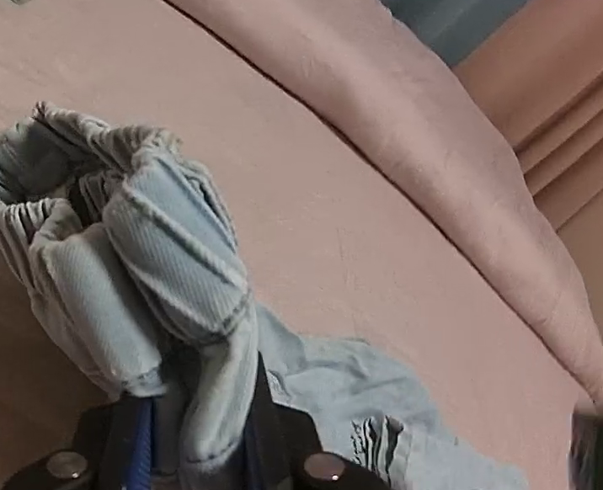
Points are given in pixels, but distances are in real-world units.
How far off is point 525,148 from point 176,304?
161.5cm

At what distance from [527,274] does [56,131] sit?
72.1cm

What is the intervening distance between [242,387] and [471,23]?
136.7 centimetres

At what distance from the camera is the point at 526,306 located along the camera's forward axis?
2.437 feet

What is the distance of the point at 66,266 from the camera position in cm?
9.8

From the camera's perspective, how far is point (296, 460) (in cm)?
8.2

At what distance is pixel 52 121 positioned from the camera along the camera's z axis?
0.131 m

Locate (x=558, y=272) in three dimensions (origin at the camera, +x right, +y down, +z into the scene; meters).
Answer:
(0.453, 0.047, 0.828)

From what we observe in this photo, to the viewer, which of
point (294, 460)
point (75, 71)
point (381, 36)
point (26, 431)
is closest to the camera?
point (294, 460)

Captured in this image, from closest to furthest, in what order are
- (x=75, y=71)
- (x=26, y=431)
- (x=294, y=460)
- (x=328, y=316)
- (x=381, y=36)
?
(x=294, y=460), (x=26, y=431), (x=75, y=71), (x=328, y=316), (x=381, y=36)

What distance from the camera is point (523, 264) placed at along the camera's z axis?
714 millimetres

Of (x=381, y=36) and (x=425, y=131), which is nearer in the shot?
(x=425, y=131)

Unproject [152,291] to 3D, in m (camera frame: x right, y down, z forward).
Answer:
(-0.030, 0.009, 0.101)

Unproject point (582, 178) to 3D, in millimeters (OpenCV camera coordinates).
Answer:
(958, -213, 1558)

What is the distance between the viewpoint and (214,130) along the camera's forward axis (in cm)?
36.8

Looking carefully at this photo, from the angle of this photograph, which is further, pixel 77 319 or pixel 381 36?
pixel 381 36

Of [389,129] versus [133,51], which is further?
[389,129]

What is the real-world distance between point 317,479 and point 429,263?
50.8cm

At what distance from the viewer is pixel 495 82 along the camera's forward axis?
1350 mm

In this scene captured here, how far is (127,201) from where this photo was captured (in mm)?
97

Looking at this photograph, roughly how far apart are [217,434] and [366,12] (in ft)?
3.135

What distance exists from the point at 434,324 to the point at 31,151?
16.16 inches

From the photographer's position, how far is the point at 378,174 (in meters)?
0.597
